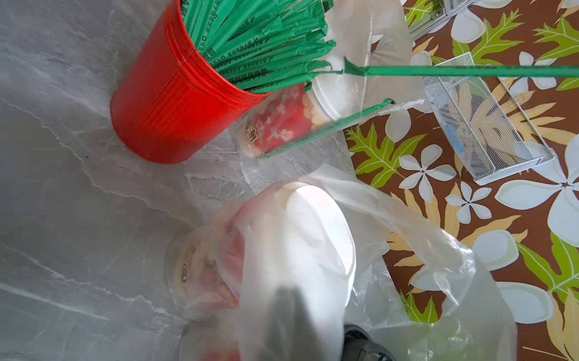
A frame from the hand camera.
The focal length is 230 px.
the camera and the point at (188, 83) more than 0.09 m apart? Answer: Yes
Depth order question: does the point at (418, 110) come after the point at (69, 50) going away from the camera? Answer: Yes
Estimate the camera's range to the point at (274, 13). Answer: 0.215 m
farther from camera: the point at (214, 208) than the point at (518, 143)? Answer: No
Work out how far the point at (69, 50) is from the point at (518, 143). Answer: 0.830 m
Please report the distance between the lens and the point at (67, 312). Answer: 0.186 m
